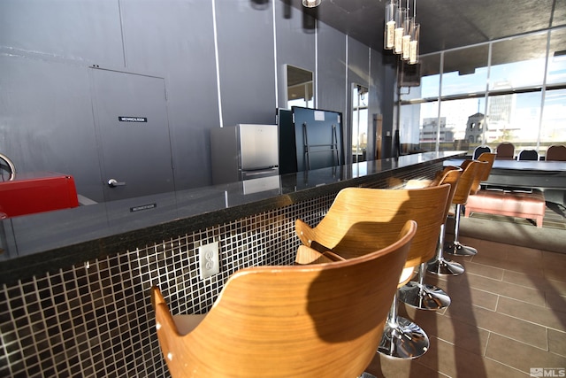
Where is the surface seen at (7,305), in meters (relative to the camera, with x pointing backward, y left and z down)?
(-0.66, 0.64, 0.27)

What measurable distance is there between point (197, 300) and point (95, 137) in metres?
2.35

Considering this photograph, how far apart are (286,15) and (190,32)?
75.8 inches

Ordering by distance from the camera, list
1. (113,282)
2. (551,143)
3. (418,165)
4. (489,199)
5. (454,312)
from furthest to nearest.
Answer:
1. (551,143)
2. (489,199)
3. (418,165)
4. (454,312)
5. (113,282)

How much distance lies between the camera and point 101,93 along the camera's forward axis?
2.69 meters

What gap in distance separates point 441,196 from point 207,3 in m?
3.65

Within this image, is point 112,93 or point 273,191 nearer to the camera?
point 273,191

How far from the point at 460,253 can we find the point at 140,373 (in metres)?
2.98

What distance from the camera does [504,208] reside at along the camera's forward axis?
12.3 ft

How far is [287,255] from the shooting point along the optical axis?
1480 millimetres

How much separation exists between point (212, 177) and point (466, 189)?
284 cm

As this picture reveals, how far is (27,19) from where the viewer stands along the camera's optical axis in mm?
2277

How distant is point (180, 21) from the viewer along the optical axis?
3.29 meters

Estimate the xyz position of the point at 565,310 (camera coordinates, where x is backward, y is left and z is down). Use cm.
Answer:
(-194, -194, 83)

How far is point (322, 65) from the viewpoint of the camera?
5406 mm

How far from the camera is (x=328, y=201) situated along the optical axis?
1778mm

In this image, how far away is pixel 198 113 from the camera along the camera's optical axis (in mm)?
3543

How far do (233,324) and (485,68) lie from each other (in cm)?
945

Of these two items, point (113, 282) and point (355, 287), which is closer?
point (355, 287)

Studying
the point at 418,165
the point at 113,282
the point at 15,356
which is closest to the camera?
the point at 15,356

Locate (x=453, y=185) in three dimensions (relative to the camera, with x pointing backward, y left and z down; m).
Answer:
(-1.75, -1.05, -0.02)

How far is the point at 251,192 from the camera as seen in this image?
117cm

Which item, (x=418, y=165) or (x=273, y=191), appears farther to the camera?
(x=418, y=165)
